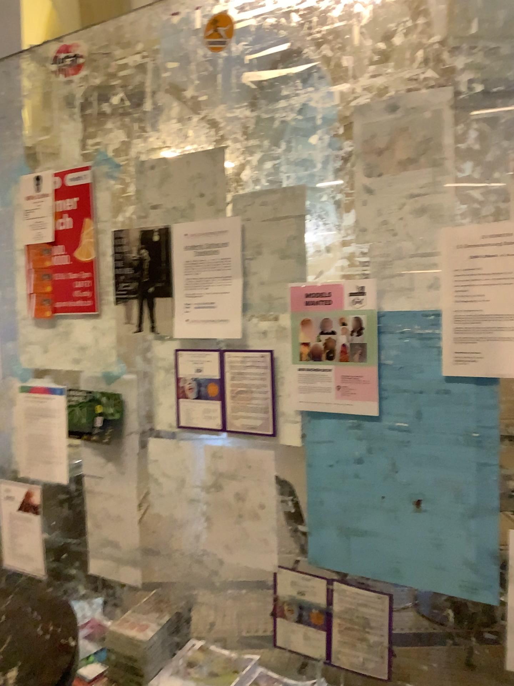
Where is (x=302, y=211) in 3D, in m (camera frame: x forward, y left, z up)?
(1.33, -0.11, 0.29)

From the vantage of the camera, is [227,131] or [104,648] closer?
[227,131]

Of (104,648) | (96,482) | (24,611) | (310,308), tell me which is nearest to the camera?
(24,611)

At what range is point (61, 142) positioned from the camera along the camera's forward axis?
168 cm

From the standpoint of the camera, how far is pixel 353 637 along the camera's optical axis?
1.33 m

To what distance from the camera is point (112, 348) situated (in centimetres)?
165

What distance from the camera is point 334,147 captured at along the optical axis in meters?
1.28

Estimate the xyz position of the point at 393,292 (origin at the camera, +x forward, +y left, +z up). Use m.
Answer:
(1.24, -0.30, 0.09)

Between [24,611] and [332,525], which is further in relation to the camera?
[332,525]

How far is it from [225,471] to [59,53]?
1282mm

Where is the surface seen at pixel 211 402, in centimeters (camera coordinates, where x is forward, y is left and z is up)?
(146, 11, -17)

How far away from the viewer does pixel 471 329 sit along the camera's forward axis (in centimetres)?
113

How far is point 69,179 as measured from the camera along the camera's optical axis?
167cm

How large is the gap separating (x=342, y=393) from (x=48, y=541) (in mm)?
1109

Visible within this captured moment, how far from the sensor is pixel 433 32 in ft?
3.83

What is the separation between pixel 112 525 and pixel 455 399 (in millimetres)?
1071

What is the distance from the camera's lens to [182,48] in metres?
1.46

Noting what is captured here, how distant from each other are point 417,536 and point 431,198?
28.3 inches

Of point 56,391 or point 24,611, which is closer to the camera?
point 24,611

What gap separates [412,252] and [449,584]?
0.71 m

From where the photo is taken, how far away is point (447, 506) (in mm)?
1202

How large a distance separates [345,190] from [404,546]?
2.61 ft

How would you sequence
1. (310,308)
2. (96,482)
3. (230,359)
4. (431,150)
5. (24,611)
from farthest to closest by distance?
1. (96,482)
2. (230,359)
3. (310,308)
4. (431,150)
5. (24,611)
